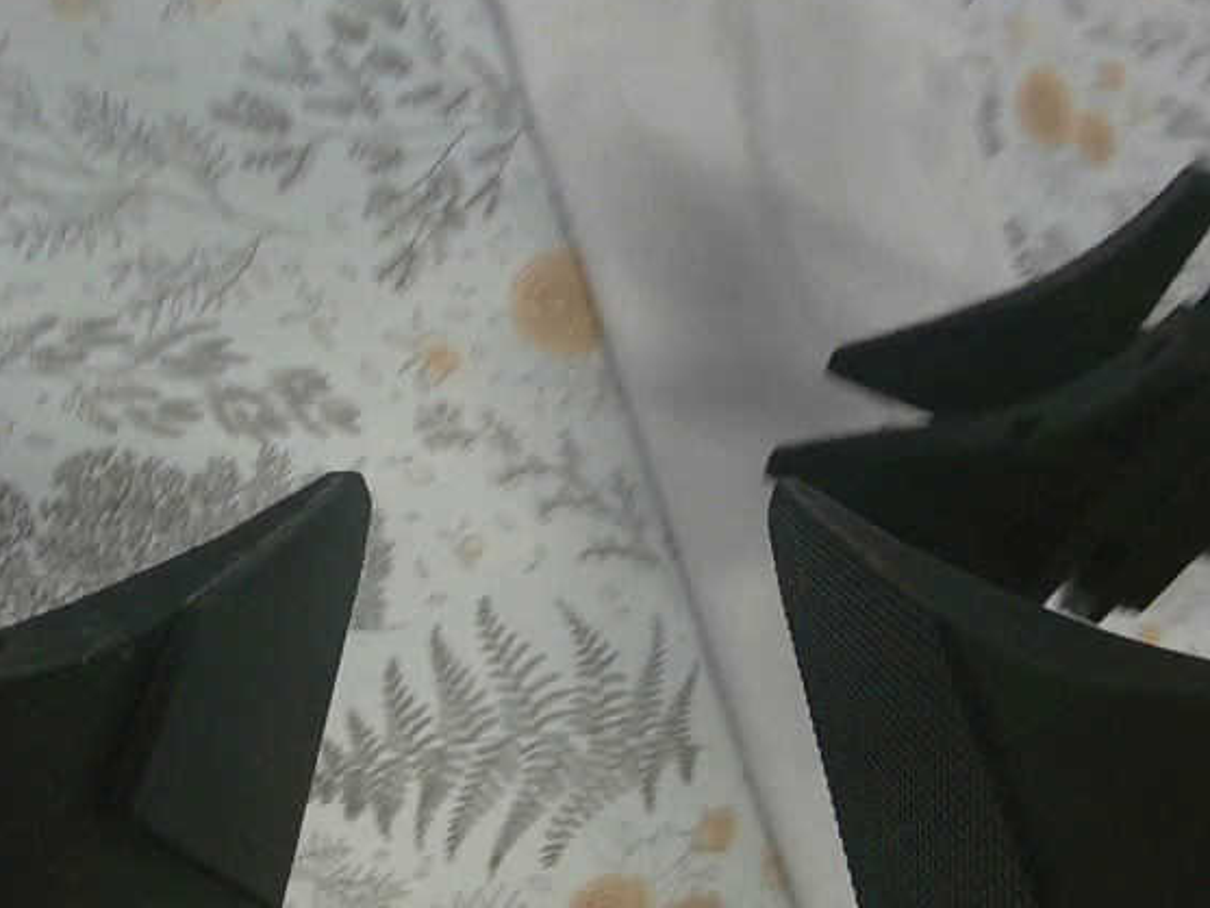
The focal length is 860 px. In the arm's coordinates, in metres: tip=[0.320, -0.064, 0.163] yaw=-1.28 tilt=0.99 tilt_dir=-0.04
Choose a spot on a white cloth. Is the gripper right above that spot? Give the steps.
White cloth: at (748, 87)
Going straight down, the gripper lands at: (369, 461)
Error right in the image ≈ 0.152 m
Error up in the image ≈ 0.151 m
Image right, in the arm's axes = (cos(yaw), sin(yaw)) = (cos(-1.28), sin(-1.28)) = (0.287, -0.958)
Image up, in the arm's axes = (-sin(yaw), cos(yaw)) = (0.958, 0.287)
Move = error right × image right + error up × image up = 0.152 × (0.287, -0.958) + 0.151 × (0.958, 0.287) = (0.188, -0.102) m
New position = tip + move = (0.320, -0.064) + (0.188, -0.102) = (0.508, -0.166) m
Distance to move = √(0.188² + (-0.102)²) = 0.214 m
Lined up (within 0.02 m)? 0.214 ≥ 0.02, so no
